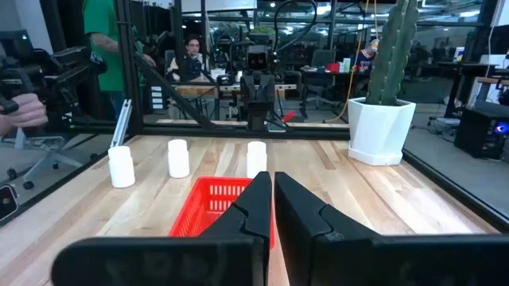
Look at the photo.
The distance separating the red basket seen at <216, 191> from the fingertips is 0.315 meters.
